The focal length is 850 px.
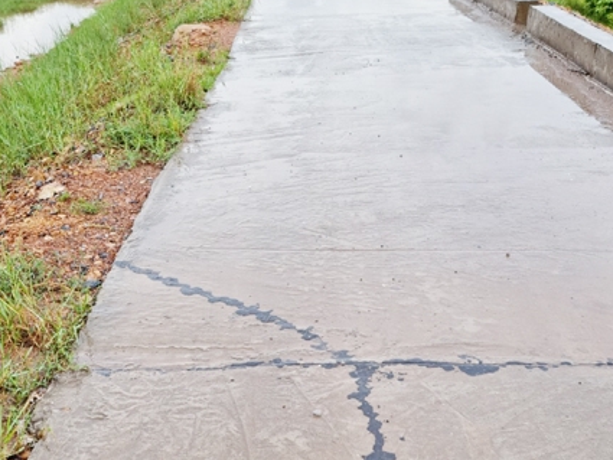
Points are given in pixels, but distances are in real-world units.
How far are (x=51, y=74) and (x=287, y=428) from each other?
23.3 ft

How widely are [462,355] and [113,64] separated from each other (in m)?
7.10

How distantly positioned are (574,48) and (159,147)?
4.59 m

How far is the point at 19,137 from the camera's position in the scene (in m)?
6.49

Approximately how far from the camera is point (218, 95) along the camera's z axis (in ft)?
23.5

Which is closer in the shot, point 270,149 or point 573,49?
point 270,149

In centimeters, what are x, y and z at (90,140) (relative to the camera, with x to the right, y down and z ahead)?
(-158, -64, 617)

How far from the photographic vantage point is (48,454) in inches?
100

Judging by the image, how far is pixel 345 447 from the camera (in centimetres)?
262

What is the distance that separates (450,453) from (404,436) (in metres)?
0.16

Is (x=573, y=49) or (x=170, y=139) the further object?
(x=573, y=49)

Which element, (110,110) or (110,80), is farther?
(110,80)

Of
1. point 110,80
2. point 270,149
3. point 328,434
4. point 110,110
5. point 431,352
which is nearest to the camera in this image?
point 328,434

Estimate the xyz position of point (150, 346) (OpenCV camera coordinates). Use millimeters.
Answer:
(-600, 449, 3195)

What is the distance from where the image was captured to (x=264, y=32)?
10.2 meters

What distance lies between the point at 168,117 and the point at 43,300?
9.31 feet

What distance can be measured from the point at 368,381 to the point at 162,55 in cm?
612

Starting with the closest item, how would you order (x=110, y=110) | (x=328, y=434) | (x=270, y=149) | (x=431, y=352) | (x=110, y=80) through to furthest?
(x=328, y=434) → (x=431, y=352) → (x=270, y=149) → (x=110, y=110) → (x=110, y=80)

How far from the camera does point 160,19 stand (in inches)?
543

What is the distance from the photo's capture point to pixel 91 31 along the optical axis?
13.5 m

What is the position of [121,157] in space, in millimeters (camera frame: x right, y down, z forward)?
(-1225, -469, 5600)

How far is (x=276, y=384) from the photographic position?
2.95 meters

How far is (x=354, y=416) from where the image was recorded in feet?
9.12
